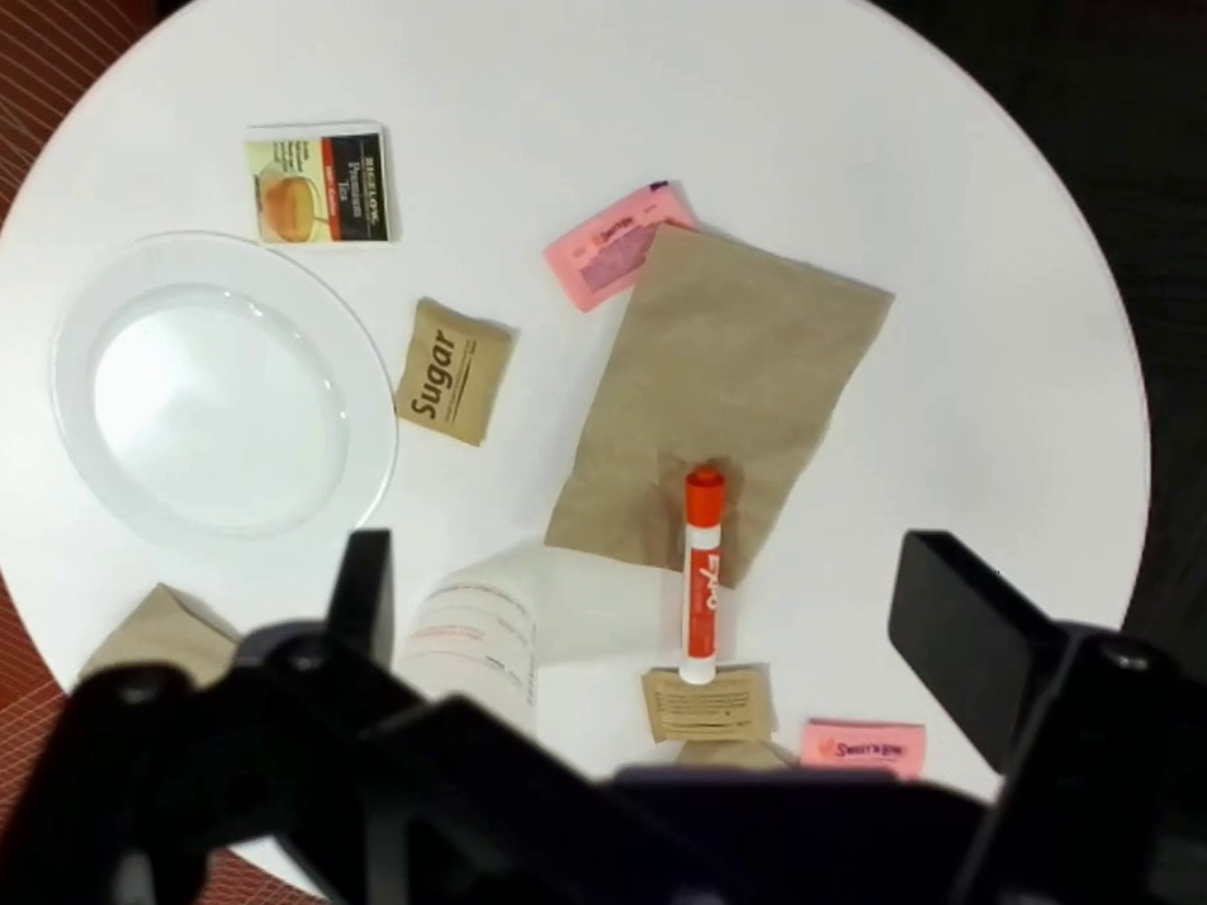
Input: Calling sorted(objects, key=lambda o: o.y) on pixel coordinates with y pointing down, which is first, the cup at (478, 628) or the tea packet at (320, 184)?
Output: the tea packet
Input: If the photo is cropped starting at the lower edge, would the sugar packet at (455, 372) be removed before the cup at (478, 628)?
Output: no
Input: Could the gripper sweep through the whole right half of the photo and hit the tea packet at (320, 184)?
Output: no
Input: Would swinging the camera left bring the tea packet at (320, 184) closer to the middle of the image?
Output: yes
